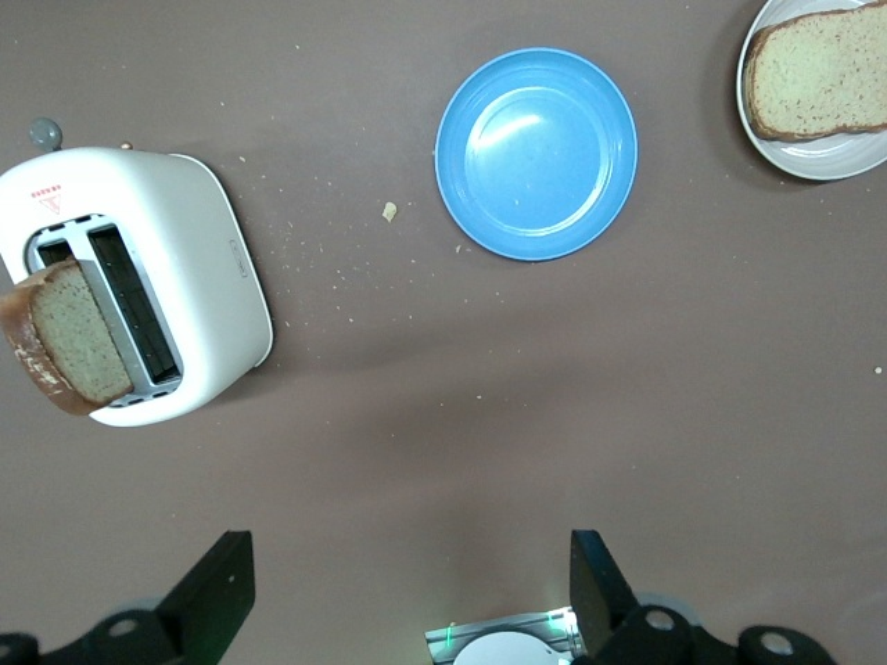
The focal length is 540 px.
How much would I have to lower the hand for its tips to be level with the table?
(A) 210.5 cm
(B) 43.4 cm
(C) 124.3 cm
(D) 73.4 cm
(B) 43.4 cm
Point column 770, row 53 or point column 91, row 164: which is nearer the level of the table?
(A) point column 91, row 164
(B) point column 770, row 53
(B) point column 770, row 53
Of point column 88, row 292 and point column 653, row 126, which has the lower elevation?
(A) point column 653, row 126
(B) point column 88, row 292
(A) point column 653, row 126
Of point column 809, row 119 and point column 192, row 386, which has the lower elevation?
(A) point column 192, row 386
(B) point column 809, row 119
(B) point column 809, row 119
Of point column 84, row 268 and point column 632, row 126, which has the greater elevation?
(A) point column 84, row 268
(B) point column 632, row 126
(A) point column 84, row 268
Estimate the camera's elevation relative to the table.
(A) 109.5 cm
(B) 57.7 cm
(B) 57.7 cm
